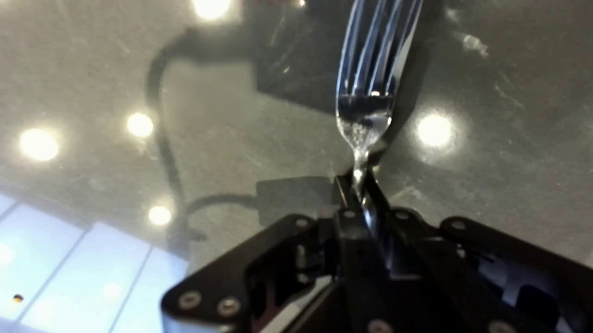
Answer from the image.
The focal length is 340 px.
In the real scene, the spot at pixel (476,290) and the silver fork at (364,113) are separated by 8.8cm, point to point.
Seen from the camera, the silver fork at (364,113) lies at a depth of 15.0cm.
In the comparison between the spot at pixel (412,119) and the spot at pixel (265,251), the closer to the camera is the spot at pixel (265,251).
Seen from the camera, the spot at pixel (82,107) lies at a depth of 15.4cm.
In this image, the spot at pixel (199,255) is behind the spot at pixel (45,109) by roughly 4.6cm.
